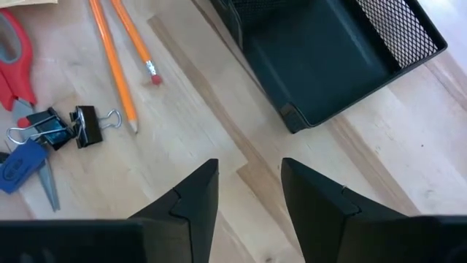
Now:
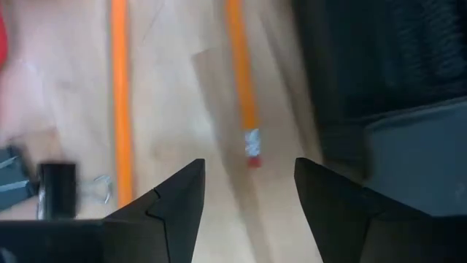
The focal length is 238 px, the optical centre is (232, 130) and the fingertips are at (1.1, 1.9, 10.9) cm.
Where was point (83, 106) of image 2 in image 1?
[89, 71]
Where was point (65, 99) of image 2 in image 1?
[77, 71]
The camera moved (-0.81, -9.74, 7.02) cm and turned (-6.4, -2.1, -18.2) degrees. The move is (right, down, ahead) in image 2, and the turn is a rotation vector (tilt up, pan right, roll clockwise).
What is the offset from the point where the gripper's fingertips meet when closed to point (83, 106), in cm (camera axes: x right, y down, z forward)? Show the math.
Same point in image 1: (89, 71)
Lens distortion: small
Without the rotation = (89, 71) rotated by (6.4, 2.1, 18.2) degrees = (125, 2)
Disparity in y = 2 − 106 = -104 px
Pixels from centre = 2 − 130 = -128 px
Depth = (focal length × move down − pixels from centre × move ahead) ÷ disparity = (238 × (-9.74) − (-128) × 7.02) ÷ (-104) = (-2318.12 − (-898.56)) ÷ (-104) = -1419.56 ÷ (-104) = 13.6 cm
Right of the camera = (x − centre x) × depth ÷ focal length = (83 − 232) × 13.6 ÷ 238 = -8.5 cm
Down from the camera = (y − centre y) × depth ÷ focal length = (106 − 130) × 13.6 ÷ 238 = -1.4 cm
From the fingertips = (right, down, depth) − fingertips = (-8.5, -1.4, 13.6) − (1.1, 1.9, 10.9) = (-9.6, -3.3, 2.7) cm
If I closed now, would that point be between the fingertips? no
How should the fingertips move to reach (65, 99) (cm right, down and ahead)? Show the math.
Same point in image 1: (77, 71)
Lens distortion: small
Without the rotation = (77, 71) rotated by (6.4, 2.1, 18.2) degrees = (113, -2)
Disparity in y = -2 − 99 = -101 px
Pixels from centre = -2 − 130 = -132 px
Depth = (focal length × move down − pixels from centre × move ahead) ÷ disparity = (238 × (-9.74) − (-132) × 7.02) ÷ (-101) = (-2318.12 − (-926.64)) ÷ (-101) = -1391.48 ÷ (-101) = 13.8 cm
Right of the camera = (x − centre x) × depth ÷ focal length = (65 − 232) × 13.8 ÷ 238 = -9.7 cm
Down from the camera = (y − centre y) × depth ÷ focal length = (99 − 130) × 13.8 ÷ 238 = -1.8 cm
From the fingertips = (right, down, depth) − fingertips = (-9.7, -1.8, 13.8) − (1.1, 1.9, 10.9) = (-10.8, -3.7, 2.9) cm
If I closed now, would that point be between the fingertips? no
